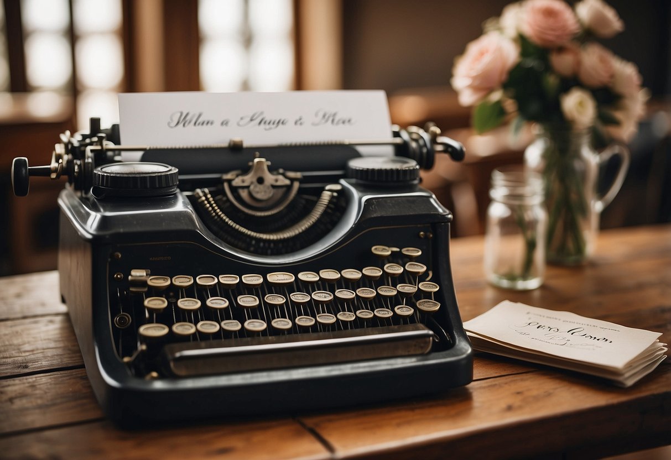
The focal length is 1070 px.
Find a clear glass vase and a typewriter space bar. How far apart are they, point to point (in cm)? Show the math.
Clear glass vase: at (572, 189), depth ≈ 112.3 cm
Typewriter space bar: at (295, 350), depth ≈ 76.0 cm
Difference across the image ≈ 30.6 cm
Depth difference = 112.3 − 76.0 = 36.3 cm
Total distance = √(difference across the image² + depth difference²) = √(30.6² + 36.3²) = 47.5 cm
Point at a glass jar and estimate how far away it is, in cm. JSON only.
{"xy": [515, 229], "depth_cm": 106.5}
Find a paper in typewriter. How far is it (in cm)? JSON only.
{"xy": [254, 116], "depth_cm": 93.0}
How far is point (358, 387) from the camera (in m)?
0.763
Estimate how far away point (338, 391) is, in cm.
75.9
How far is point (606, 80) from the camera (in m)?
1.097
